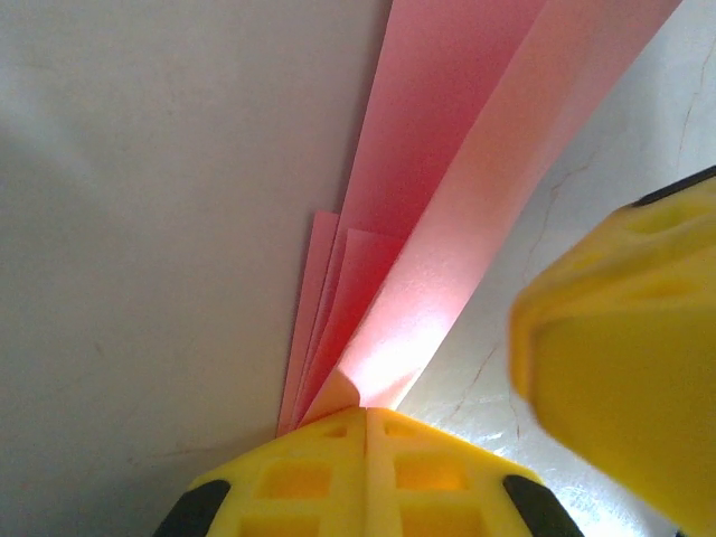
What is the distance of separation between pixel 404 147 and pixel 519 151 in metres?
0.025

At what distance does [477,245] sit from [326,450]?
0.171ft

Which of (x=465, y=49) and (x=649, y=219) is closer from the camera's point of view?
(x=649, y=219)

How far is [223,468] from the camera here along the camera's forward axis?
2.64 inches

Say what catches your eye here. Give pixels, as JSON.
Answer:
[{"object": "half-folded pink paper", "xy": [448, 169]}]

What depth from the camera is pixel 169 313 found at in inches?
2.68

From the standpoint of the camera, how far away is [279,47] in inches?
2.88

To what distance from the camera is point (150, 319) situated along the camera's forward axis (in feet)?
0.218

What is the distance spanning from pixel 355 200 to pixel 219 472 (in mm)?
52

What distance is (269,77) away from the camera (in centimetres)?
7.3

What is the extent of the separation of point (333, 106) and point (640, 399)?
2.59 inches

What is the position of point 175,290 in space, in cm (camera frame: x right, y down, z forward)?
(-2.8, 0.3, 6.8)

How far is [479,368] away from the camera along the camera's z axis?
0.122 meters

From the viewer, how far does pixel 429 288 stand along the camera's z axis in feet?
0.300

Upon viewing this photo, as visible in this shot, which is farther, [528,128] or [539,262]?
[539,262]

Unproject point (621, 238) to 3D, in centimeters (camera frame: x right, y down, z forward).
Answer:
(4.0, -0.4, 6.6)

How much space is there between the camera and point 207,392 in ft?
0.241
